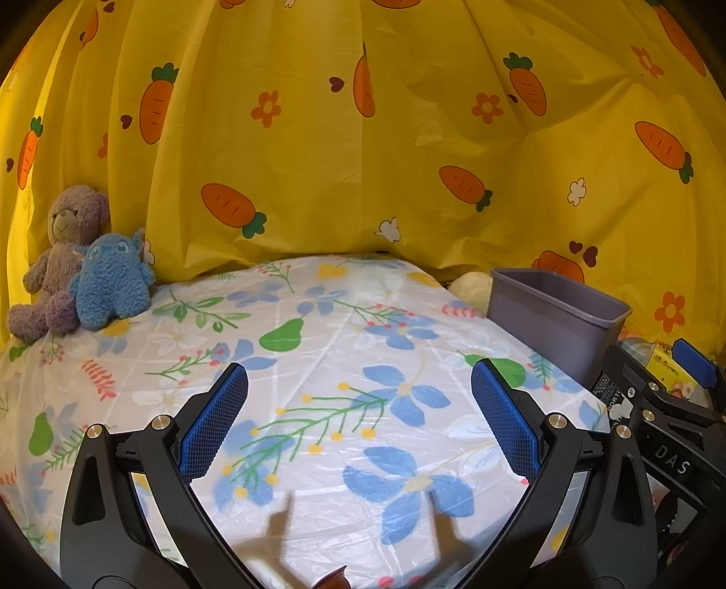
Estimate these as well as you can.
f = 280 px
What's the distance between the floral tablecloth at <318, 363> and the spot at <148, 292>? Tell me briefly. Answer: About 0.377 m.
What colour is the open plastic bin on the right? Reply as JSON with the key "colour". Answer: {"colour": "grey"}
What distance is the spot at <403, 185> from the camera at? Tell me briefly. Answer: 0.579 m from the camera.
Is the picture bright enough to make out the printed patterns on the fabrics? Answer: Yes, it's well lit
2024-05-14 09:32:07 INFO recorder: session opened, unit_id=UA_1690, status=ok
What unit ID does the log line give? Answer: UA_1690
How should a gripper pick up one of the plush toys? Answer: Grip its body gently and lift
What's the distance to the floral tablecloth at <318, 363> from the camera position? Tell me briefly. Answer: Roughly 0.320 m.
